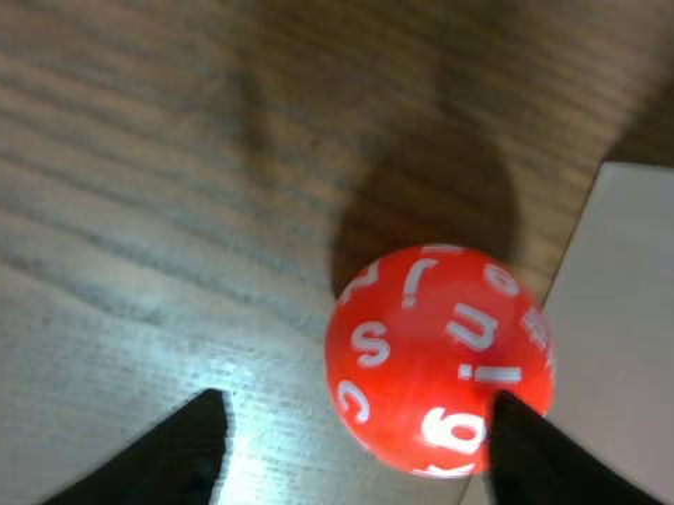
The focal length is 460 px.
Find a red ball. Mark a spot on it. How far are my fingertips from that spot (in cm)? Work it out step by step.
Where the fingertips would meet: at (344, 414), depth: about 9.5 cm
Red ball: at (440, 338), depth: about 10.3 cm
Forward = object depth - fingertip depth = 10.3 - 9.5 = 0.8 cm
Right of the fingertips: about 2.2 cm
Down from the fingertips: about -1.4 cm
Distance = sqrt(forward^2 + right^2 + down^2) = sqrt(0.8^2 + 2.2^2 + (-1.4)^2) = 2.7 cm
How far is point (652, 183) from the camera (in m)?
0.13
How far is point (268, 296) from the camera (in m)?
0.15
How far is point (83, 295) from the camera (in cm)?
14.5
